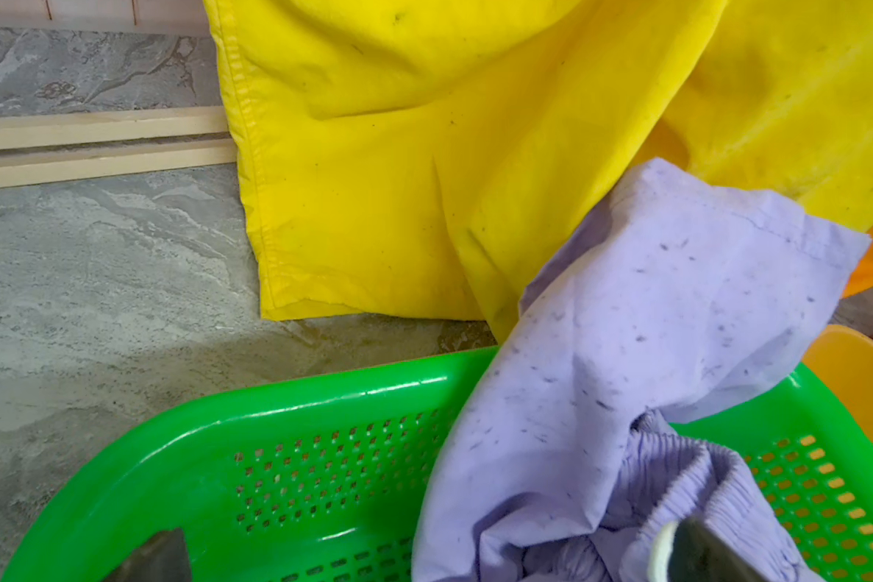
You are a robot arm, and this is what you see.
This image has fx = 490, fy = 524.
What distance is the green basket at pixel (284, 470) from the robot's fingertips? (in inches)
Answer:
4.7 inches away.
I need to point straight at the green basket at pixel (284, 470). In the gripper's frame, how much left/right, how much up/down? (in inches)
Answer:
You'd move 2.2 inches to the left and 2.8 inches down.
